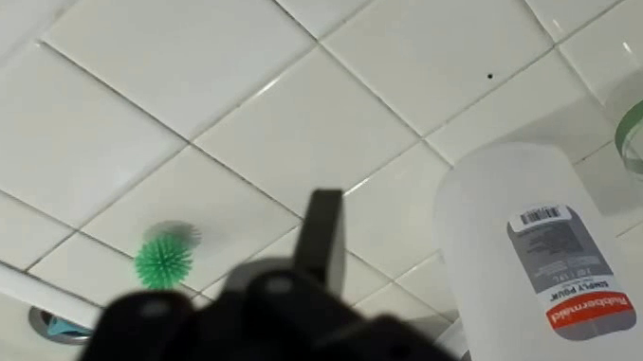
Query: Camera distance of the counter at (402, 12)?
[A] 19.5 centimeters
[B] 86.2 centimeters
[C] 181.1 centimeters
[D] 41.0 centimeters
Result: [D]
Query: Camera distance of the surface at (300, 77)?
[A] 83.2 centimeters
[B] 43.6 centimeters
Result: [B]
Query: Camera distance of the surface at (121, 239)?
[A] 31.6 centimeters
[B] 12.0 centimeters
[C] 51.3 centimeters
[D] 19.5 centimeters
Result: [C]
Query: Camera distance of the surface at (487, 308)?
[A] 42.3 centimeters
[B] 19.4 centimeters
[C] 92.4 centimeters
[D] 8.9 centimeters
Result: [A]
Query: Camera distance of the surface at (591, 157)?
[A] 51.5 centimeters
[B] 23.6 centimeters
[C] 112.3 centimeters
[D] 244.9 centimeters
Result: [A]
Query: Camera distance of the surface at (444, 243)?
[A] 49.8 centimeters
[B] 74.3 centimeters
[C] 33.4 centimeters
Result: [A]
